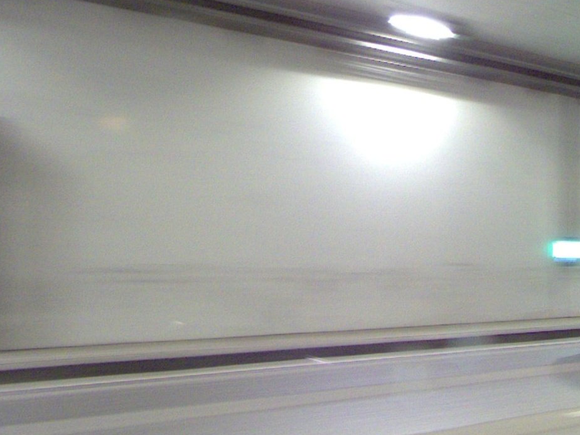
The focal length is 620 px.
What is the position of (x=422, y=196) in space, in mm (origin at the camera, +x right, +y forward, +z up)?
(2341, 10643, 363)

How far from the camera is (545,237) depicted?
466 inches

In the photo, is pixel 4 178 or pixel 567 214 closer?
pixel 4 178

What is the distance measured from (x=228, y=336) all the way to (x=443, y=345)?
3112 mm

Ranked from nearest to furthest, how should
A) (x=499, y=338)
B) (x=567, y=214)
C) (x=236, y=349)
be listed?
(x=236, y=349), (x=499, y=338), (x=567, y=214)

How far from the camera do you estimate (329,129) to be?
9.92 meters

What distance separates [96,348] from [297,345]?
249 centimetres

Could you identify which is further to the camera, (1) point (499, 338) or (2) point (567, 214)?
(2) point (567, 214)

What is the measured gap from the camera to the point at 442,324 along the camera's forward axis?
10111 mm

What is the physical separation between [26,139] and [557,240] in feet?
31.4

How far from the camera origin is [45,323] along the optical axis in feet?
26.7

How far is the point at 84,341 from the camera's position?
8258 millimetres

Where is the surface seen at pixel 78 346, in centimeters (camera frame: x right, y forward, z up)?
(-263, 809, -158)

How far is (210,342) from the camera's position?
8.46 m

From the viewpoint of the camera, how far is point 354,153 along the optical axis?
33.1 feet

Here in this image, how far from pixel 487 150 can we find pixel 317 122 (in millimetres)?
3568

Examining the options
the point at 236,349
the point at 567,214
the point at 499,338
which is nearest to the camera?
the point at 236,349

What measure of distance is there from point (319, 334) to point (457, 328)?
7.78 feet

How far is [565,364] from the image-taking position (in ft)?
24.8

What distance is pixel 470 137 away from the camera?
11.1 meters

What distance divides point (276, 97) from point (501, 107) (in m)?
4.62

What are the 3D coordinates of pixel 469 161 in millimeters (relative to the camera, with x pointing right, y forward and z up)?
(3305, 11085, 1004)
